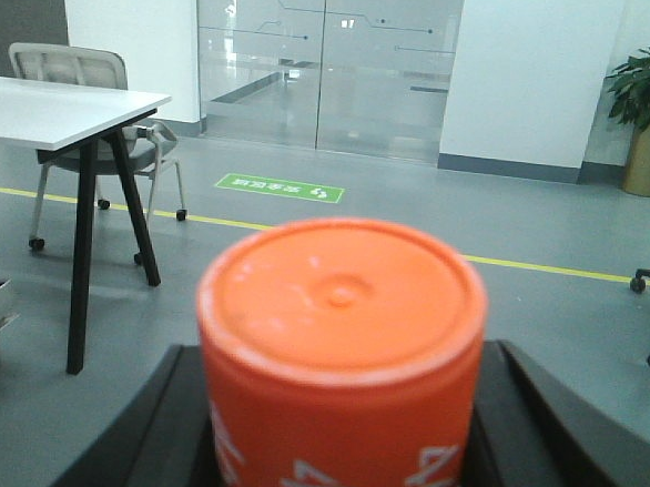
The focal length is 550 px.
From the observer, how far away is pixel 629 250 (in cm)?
276.9

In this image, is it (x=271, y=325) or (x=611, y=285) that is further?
(x=611, y=285)

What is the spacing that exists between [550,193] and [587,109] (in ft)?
2.006

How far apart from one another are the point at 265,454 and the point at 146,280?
88.37 inches

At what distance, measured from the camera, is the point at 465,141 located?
376.4cm

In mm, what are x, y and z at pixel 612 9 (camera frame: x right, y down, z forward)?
(1766, -1440, 3351)

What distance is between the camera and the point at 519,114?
3.644m

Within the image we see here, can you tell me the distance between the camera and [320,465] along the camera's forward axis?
7.4 cm

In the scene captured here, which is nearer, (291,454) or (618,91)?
(291,454)

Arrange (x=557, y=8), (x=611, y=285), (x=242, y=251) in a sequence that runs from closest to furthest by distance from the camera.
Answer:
1. (x=242, y=251)
2. (x=611, y=285)
3. (x=557, y=8)

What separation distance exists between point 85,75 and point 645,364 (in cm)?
219.1

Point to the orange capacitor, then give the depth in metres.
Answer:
[343, 348], 0.073 metres

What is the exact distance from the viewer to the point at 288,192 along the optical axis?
3237 millimetres

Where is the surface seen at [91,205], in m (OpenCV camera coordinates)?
(-0.677, -0.110, 1.613)

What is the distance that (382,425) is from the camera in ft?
0.235

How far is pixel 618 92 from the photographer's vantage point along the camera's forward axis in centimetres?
352.5

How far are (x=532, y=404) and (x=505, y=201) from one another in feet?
11.258

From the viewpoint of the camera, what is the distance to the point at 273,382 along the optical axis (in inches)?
2.77
